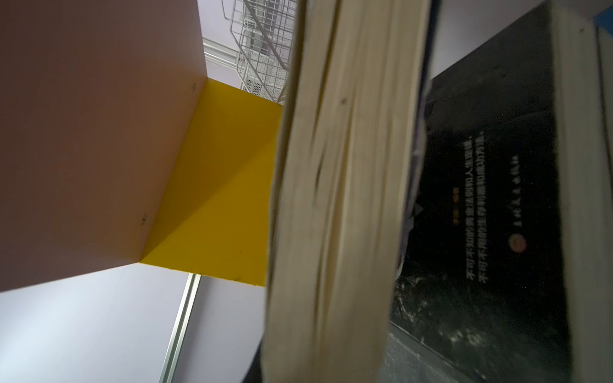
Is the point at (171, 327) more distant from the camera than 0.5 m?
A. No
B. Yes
B. Yes
